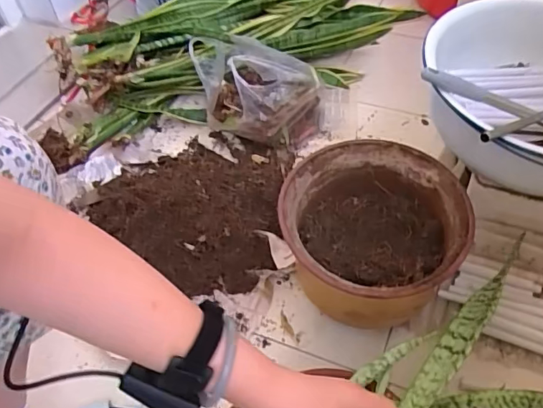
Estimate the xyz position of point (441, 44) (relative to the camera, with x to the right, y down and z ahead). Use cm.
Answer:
(27.8, -25.9, 82.1)

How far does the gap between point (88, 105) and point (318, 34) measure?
533 millimetres

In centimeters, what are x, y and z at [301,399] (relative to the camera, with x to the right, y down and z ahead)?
(2.4, 15.5, 39.3)

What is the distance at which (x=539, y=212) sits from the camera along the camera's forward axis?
2.429ft

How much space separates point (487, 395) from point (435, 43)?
540 mm

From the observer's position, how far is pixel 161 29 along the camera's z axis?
1.159 metres

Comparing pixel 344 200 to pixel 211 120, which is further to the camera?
pixel 211 120

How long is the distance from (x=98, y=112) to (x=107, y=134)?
0.098 m

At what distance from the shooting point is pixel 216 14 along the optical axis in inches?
46.21

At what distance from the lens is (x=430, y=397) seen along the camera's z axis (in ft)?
1.859

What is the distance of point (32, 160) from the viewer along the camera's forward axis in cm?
46.3

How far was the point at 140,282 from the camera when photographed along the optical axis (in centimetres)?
36.8

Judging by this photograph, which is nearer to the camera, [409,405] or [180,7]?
[409,405]

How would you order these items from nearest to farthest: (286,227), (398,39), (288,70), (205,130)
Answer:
(286,227)
(288,70)
(205,130)
(398,39)

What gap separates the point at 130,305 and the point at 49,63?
0.958 metres

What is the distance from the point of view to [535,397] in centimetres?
57.9

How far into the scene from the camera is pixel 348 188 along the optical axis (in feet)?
2.607

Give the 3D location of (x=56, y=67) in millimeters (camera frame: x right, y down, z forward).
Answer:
(-475, -301, 1155)

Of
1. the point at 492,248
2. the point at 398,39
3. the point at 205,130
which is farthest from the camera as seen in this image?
the point at 398,39

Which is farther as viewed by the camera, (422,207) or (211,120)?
(211,120)

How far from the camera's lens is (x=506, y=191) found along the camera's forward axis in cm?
73.4

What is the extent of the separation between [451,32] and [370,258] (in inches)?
15.48

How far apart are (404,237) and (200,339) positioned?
425 millimetres
